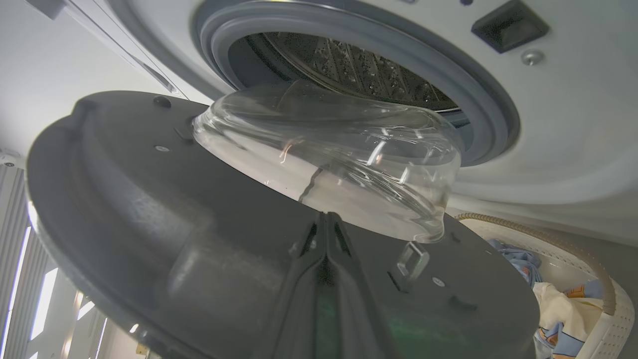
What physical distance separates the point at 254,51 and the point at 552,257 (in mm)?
556

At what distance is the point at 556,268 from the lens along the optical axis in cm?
38.1

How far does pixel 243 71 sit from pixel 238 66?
0.014 metres

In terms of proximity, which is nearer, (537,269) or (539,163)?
(539,163)

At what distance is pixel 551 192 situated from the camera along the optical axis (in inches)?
9.20

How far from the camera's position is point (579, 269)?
1.139 feet

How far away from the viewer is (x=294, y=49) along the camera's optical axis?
1.211 feet

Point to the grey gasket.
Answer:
[478,94]

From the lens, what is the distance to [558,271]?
376mm

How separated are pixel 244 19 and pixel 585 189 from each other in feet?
0.977

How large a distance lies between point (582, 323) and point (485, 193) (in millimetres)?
184

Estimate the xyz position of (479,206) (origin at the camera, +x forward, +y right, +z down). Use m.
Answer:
(0.429, 0.286, 0.050)

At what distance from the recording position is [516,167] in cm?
23.0

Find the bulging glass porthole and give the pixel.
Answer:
[339, 159]

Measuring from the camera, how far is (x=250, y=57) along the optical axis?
12.12 inches

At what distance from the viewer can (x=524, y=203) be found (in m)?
0.298

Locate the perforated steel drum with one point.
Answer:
[359, 64]

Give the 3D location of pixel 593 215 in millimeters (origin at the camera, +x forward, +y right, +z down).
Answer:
(209, 249, 33)
